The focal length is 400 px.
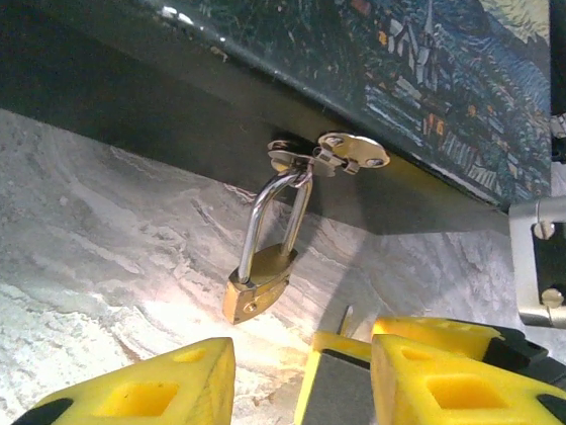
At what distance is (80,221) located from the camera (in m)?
0.132

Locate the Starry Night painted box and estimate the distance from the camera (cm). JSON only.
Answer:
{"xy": [452, 56], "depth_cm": 12.3}

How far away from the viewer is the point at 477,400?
0.227ft

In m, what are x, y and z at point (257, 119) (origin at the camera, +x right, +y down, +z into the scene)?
(-0.007, -0.024, 0.101)

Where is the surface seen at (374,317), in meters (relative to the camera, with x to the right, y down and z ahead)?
(0.051, 0.058, 0.220)

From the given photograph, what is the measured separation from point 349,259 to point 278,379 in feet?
0.231

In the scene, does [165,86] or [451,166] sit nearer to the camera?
[165,86]

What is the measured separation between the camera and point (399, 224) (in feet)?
0.618

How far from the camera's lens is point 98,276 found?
134mm

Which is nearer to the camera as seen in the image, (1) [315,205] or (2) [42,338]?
(2) [42,338]

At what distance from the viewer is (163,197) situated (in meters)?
0.150

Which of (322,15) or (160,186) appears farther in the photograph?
(160,186)

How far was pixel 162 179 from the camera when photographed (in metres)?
0.150

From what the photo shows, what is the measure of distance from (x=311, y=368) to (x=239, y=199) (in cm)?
7.4

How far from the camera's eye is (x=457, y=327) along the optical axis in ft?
0.611

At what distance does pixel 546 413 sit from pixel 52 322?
0.427ft

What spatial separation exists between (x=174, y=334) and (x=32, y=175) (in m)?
0.072

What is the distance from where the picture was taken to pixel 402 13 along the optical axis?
0.107 metres
